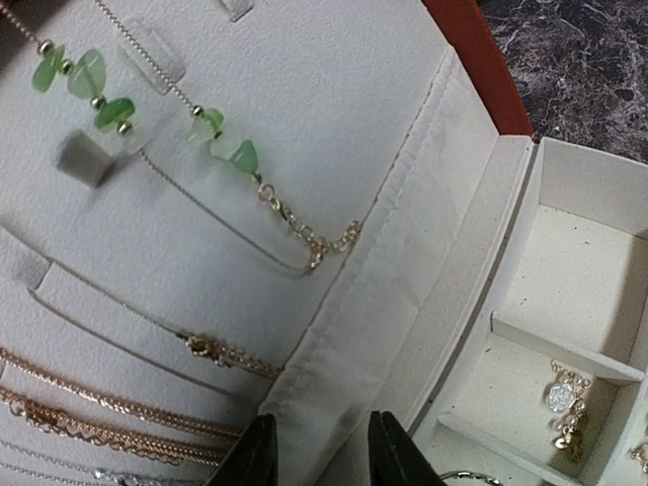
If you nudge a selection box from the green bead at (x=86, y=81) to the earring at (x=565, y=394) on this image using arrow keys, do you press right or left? Right
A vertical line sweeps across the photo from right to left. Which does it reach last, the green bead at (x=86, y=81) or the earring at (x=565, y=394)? The green bead
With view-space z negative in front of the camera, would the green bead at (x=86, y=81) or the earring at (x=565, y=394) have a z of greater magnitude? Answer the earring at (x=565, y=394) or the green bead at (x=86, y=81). The earring
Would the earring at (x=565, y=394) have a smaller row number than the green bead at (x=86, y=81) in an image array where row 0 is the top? No
